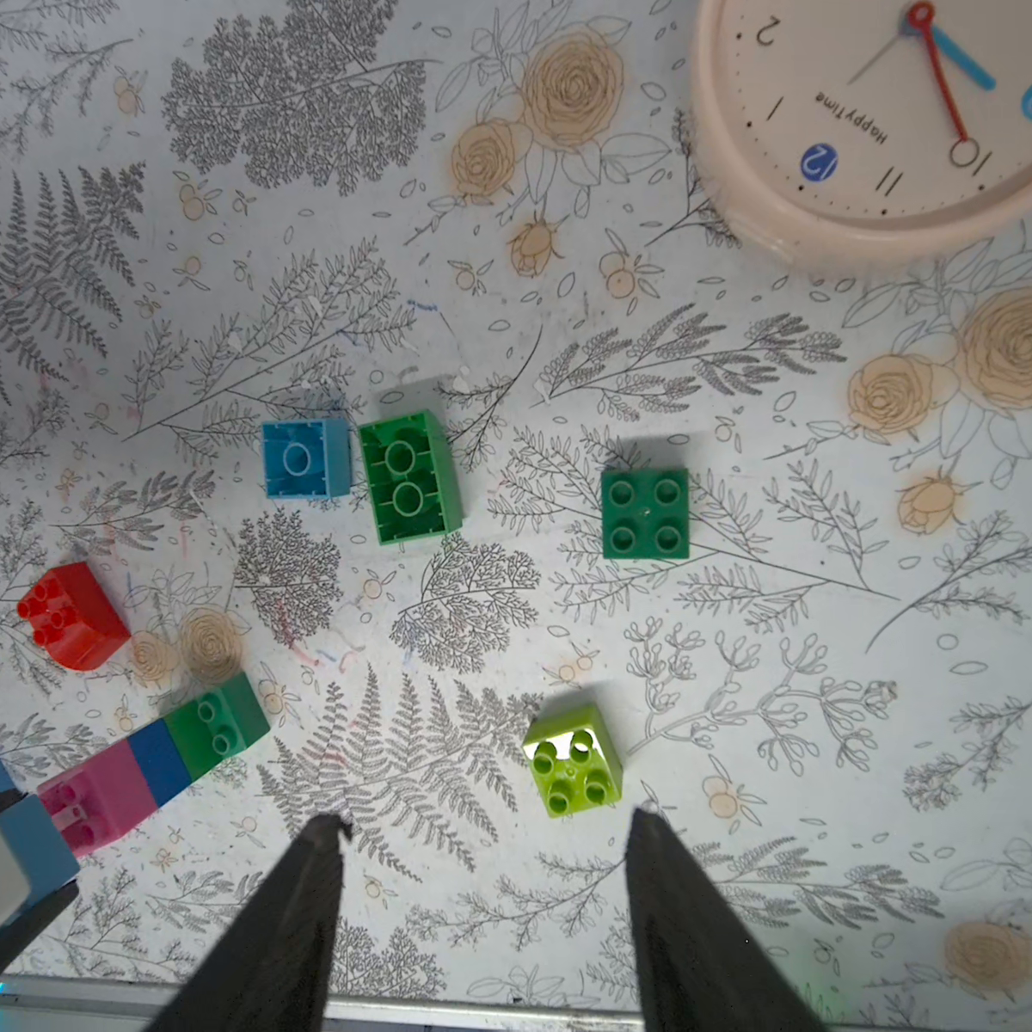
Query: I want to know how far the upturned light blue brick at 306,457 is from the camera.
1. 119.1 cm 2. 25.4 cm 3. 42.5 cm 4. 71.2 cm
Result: 2
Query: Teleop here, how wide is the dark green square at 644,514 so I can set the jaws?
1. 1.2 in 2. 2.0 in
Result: 1
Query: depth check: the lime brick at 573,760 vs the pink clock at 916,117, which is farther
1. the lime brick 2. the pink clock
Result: 1
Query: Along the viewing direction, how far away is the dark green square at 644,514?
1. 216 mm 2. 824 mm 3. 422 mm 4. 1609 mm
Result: 1
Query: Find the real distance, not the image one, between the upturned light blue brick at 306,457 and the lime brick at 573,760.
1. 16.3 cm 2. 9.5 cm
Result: 1
